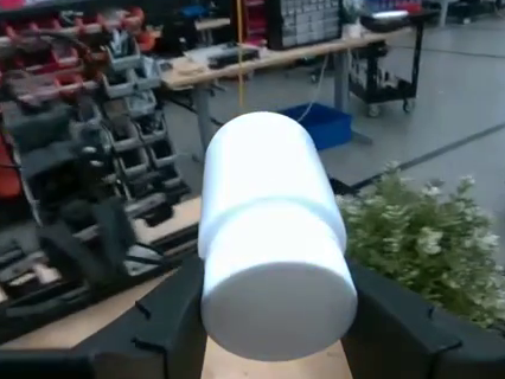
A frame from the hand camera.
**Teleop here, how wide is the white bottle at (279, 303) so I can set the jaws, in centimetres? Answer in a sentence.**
Side to side, the width of the white bottle at (279, 303) is about 3.7 cm.

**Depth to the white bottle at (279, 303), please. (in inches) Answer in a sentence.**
The distance from the camera to the white bottle at (279, 303) is 3.1 in.

